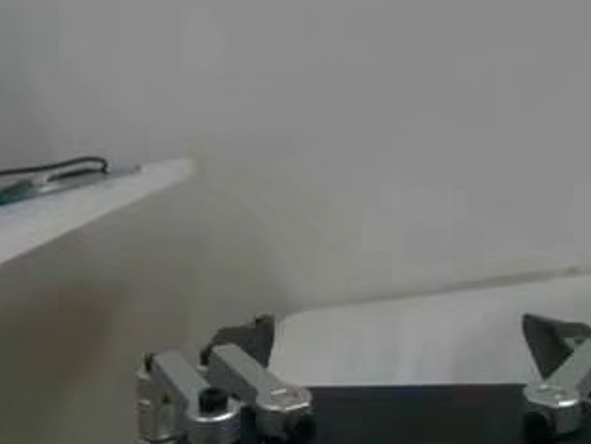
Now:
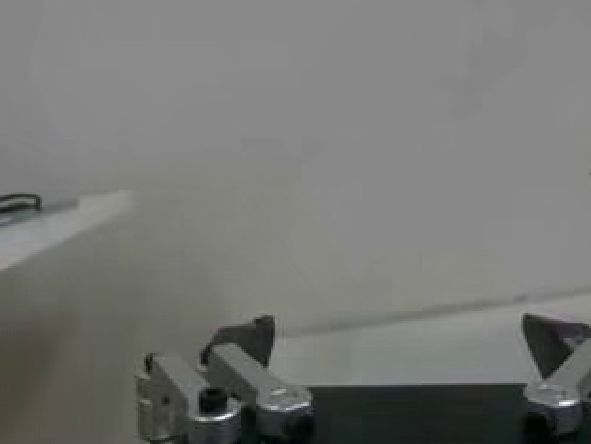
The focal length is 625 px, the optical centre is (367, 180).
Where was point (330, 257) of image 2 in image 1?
[384, 225]
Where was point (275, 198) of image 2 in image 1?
[330, 166]
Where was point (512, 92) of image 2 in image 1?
[571, 59]
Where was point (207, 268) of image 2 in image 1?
[262, 235]
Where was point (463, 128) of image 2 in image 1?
[519, 96]
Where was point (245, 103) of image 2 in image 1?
[300, 71]
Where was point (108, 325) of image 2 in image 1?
[167, 289]
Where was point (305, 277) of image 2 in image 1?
[359, 245]
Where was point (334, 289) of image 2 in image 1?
[387, 257]
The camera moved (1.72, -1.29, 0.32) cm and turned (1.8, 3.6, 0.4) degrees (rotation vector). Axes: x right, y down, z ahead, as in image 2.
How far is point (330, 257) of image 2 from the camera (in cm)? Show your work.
In image 1: (384, 225)
Lens distortion: small
Without the rotation = (384, 225) rotated by (-1.8, -3.6, -0.4) degrees = (345, 245)
Shift in x = 345 - 330 = 15 px
Pixels from centre = 345 - 367 = -22 px
Depth = (focal length × move right - pixels from centre × move ahead) / shift = (625 × 1.72 - (-22) × 0.32) / 15 = (1075 - (-7.04)) / 15 = 1082.04 / 15 = 72.1 cm
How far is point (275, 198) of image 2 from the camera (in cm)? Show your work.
In image 1: (330, 166)
Lens distortion: small
Without the rotation = (330, 166) rotated by (-1.8, -3.6, -0.4) degrees = (290, 186)
Shift in x = 290 - 275 = 15 px
Pixels from centre = 290 - 367 = -77 px
Depth = (focal length × move right - pixels from centre × move ahead) / shift = (625 × 1.72 - (-77) × 0.32) / 15 = (1075 - (-24.64)) / 15 = 1099.64 / 15 = 73.3 cm
